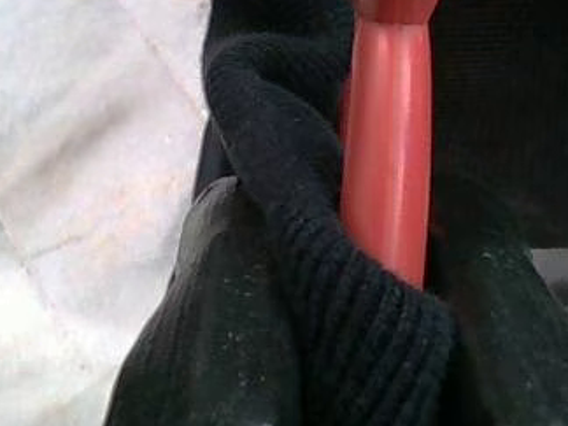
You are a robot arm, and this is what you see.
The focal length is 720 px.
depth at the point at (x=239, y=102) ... 0.08 metres
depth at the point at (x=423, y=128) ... 0.06 metres
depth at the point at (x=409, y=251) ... 0.07 metres
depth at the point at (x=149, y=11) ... 1.14 metres
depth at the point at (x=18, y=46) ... 1.06 metres
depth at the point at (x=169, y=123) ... 1.05 metres
